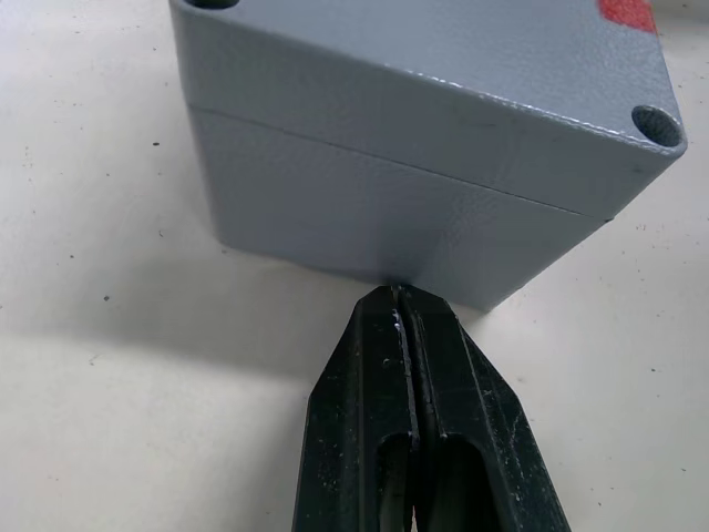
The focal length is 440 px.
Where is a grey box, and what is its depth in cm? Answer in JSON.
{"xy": [437, 146], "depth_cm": 6.1}
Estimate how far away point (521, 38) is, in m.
0.061
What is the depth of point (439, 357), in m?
0.069
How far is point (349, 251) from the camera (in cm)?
8.8
